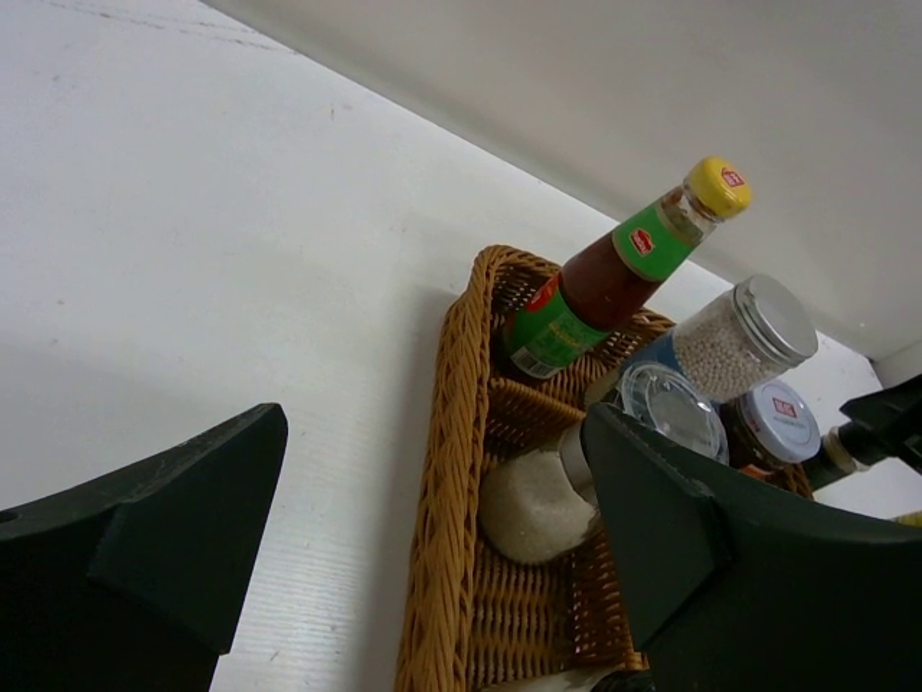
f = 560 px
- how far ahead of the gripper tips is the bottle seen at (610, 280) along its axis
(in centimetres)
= 15.5
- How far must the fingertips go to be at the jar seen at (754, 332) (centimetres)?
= 24.2
